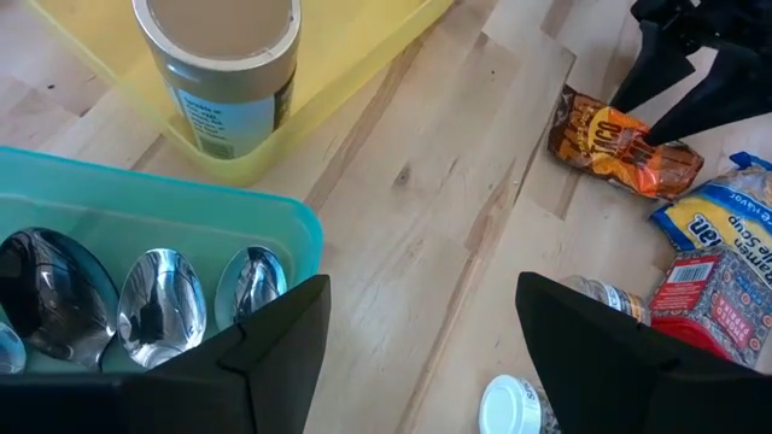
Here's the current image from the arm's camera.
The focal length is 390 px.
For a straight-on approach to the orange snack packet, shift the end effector 6.1in to the right and 0.3in up.
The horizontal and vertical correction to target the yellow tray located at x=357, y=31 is 1.4in to the left and 3.5in up.
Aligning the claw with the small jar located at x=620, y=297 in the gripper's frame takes 5.6in to the right and 3.1in down.
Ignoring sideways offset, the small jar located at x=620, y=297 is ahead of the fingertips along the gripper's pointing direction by 5.0in.
